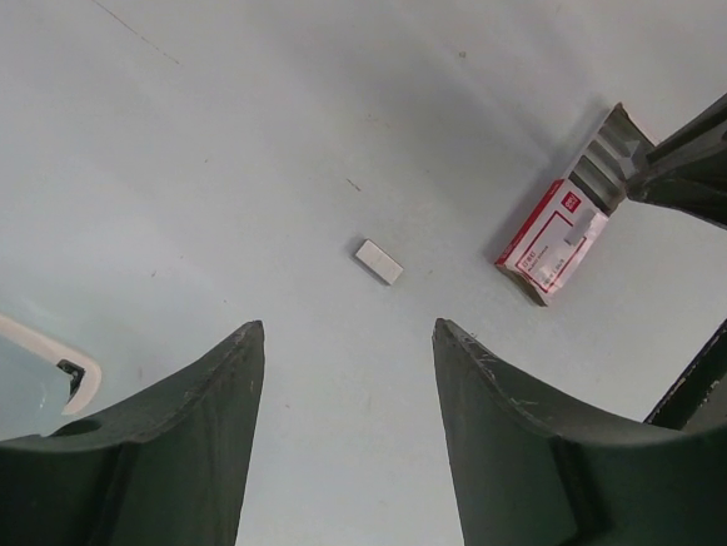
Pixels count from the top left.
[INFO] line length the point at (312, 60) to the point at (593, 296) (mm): 224
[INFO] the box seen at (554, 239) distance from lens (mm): 296
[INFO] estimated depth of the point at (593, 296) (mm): 312
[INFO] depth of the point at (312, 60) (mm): 275
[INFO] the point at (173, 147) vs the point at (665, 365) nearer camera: point at (173, 147)
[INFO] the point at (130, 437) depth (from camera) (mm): 67
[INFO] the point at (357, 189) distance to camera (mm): 279
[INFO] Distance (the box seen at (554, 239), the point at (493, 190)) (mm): 47
